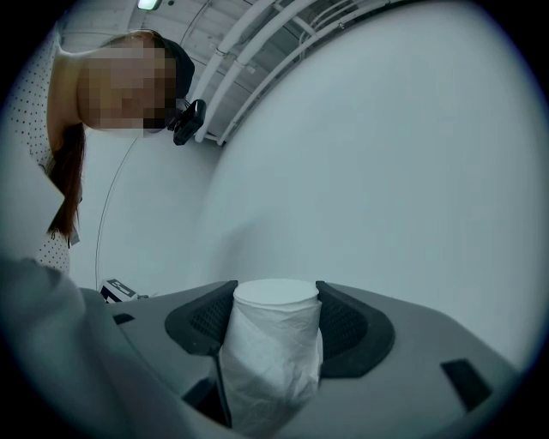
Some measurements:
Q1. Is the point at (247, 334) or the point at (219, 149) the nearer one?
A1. the point at (247, 334)

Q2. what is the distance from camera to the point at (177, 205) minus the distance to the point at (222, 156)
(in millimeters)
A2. -167mm

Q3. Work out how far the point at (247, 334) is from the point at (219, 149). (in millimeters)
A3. 1859mm

